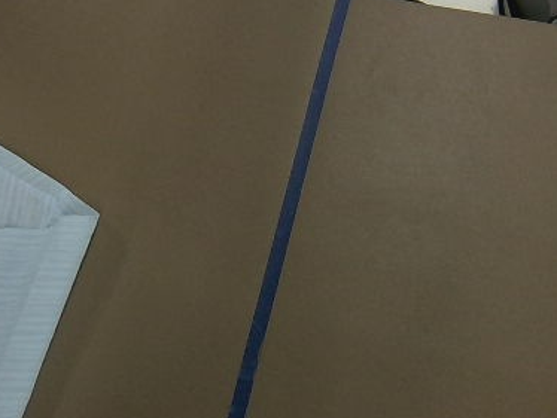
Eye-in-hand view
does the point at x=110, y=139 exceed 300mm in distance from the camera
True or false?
True
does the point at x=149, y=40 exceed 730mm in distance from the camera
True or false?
False
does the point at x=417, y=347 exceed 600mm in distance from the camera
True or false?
False
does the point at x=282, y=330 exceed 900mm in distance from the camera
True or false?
False
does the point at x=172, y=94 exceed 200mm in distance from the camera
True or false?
True
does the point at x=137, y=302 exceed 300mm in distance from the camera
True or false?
True
